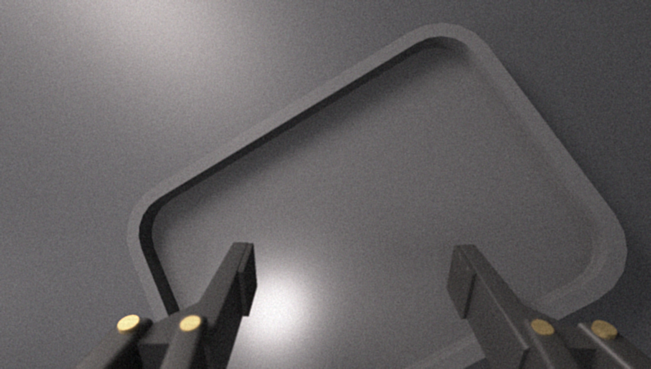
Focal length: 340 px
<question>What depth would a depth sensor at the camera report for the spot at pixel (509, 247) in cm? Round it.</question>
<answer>13 centimetres</answer>
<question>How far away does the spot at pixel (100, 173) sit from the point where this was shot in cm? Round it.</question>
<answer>17 centimetres</answer>
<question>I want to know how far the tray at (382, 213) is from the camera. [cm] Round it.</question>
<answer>14 centimetres</answer>
